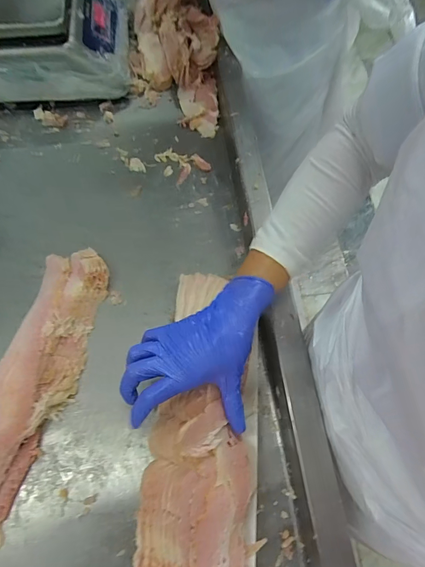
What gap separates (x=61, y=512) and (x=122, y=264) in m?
0.299

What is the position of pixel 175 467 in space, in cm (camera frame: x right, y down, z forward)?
(-3.6, 18.3, 31.6)

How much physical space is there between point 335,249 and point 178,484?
0.276 m

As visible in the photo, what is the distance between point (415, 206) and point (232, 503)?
0.279 metres

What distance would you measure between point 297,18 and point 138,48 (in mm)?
261

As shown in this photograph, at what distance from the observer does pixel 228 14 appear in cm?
60.7

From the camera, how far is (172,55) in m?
0.596

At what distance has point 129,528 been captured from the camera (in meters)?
0.320

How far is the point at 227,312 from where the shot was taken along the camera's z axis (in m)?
0.347

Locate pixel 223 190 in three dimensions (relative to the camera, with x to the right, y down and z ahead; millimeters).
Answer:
(17, -126, 535)

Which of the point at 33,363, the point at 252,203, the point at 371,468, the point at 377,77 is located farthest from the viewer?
the point at 252,203

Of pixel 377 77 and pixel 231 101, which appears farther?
pixel 231 101

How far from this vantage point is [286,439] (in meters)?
0.364

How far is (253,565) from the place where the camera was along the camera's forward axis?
294 millimetres

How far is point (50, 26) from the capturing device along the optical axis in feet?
1.742

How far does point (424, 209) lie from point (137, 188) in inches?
16.86

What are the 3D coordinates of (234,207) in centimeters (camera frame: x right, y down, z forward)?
(3.3, -10.0, 52.1)

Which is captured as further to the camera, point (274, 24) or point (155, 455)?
point (274, 24)

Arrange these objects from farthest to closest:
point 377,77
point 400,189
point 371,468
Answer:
1. point 377,77
2. point 371,468
3. point 400,189

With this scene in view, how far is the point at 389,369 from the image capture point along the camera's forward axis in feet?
0.664

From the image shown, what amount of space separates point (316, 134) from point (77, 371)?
2.123 ft

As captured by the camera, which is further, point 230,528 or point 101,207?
point 101,207

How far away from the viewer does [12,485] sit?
0.335 metres
